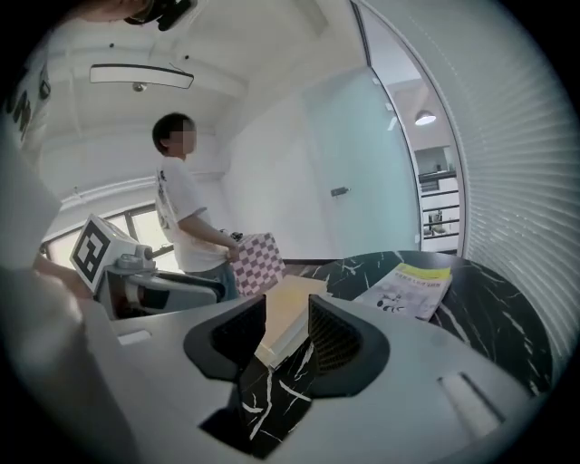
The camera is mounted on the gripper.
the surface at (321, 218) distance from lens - 6 ft.
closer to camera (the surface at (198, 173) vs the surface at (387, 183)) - The surface at (387, 183).
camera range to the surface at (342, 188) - 5 ft.
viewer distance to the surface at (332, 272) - 2 ft.
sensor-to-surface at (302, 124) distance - 5 ft.
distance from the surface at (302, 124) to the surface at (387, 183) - 4 ft.
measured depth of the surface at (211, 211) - 8 ft.
